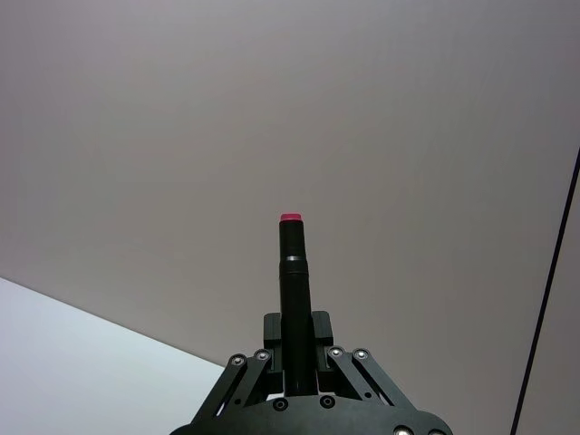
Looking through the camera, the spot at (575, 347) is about 33.7cm away.
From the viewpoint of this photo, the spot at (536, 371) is 35.3cm away.
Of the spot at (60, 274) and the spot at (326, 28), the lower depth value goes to the spot at (326, 28).
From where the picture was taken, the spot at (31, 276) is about 71.0cm away.
